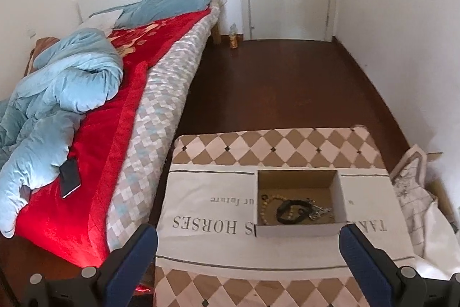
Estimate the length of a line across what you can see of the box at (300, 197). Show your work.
Actual size ≈ 14.1 cm
Opposite edges: (300, 169), (301, 237)
Apparent size = sqrt((301 - 300)^2 + (237 - 169)^2) = 68 px
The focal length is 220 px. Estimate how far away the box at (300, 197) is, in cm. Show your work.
Distance = focal length * actual size / apparent size = 220 * 14.1 / 68 = 45.6 cm
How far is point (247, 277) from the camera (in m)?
0.387
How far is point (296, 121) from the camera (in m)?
1.291
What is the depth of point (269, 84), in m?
1.539
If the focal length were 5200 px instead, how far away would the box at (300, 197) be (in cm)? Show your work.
Distance = focal length * actual size / apparent size = 5200 * 14.1 / 68 = 1078.2 cm
